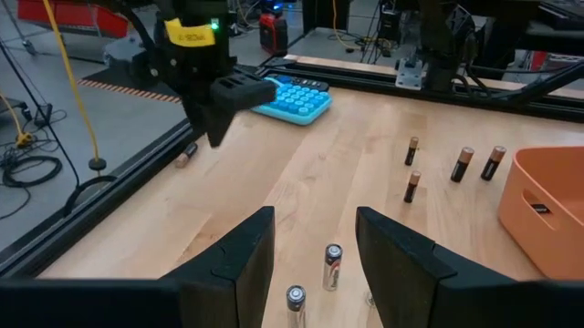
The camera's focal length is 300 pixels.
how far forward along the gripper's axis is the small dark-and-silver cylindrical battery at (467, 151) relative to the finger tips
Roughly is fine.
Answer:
Around 10 in
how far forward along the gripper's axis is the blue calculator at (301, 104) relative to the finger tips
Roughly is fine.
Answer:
Around 17 in
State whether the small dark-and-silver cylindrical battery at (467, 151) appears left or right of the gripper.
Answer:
Right
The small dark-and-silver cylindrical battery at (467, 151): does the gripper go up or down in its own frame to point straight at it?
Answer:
Down
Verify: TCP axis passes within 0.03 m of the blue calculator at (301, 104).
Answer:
Yes
